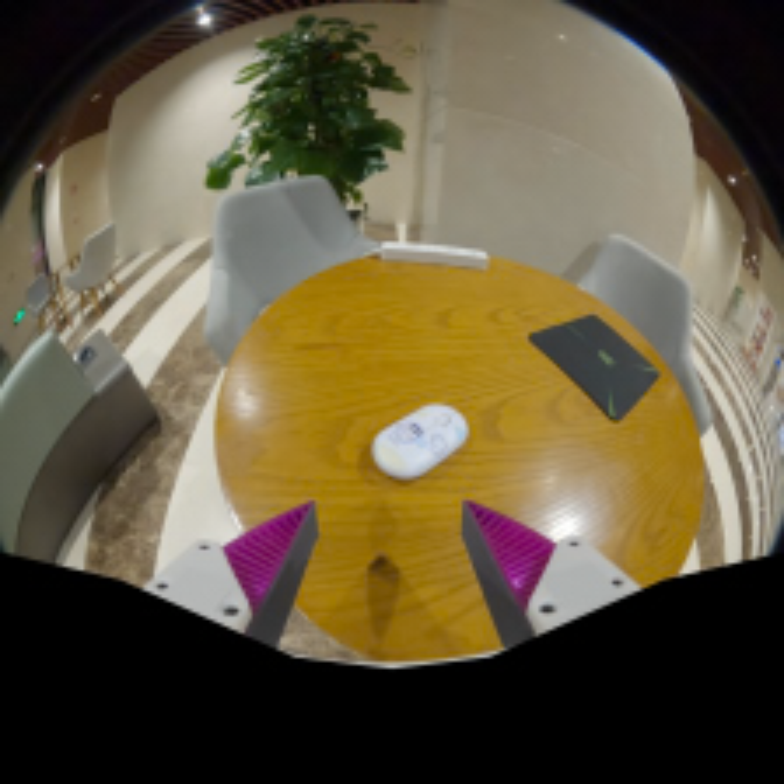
The small white mouse — how wide is it in reality?
Answer: 5.1 cm
what is distance of the small white mouse to the camera
Answer: 28.2 cm
